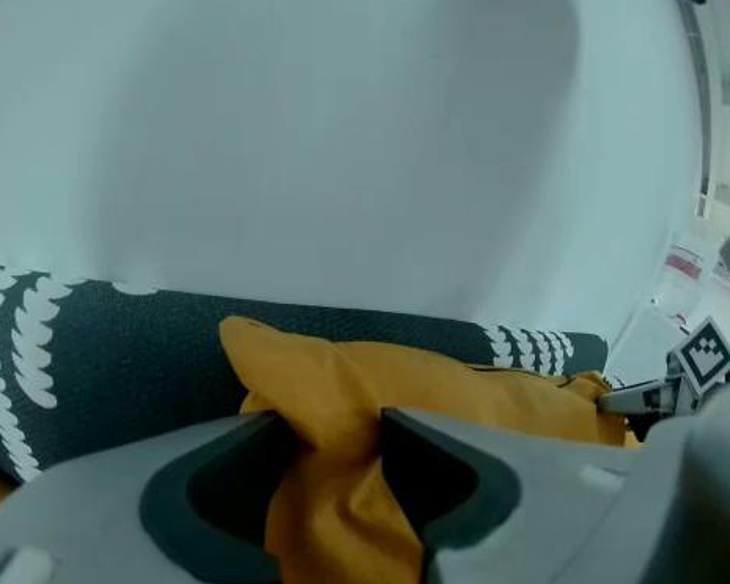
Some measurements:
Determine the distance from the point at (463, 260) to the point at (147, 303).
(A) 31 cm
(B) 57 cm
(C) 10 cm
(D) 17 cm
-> (A)
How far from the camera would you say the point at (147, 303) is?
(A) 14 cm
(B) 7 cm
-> (A)
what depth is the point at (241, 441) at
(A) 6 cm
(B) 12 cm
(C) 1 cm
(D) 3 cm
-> (A)
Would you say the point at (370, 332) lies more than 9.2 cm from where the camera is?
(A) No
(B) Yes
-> (B)
